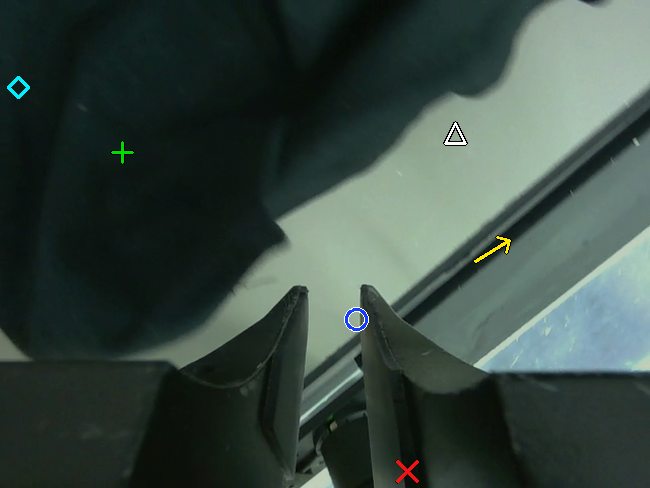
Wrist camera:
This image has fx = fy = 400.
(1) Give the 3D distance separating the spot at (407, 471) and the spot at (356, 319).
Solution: 23.2 centimetres.
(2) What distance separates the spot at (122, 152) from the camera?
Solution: 16.8 centimetres.
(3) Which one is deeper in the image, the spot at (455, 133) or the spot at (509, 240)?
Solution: The spot at (509, 240).
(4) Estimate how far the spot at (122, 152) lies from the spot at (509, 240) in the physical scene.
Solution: 27.5 centimetres.
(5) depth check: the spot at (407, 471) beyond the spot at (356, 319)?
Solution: No.
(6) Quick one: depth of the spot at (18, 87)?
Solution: 14.0 centimetres.
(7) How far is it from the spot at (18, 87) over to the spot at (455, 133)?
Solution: 20.5 centimetres.
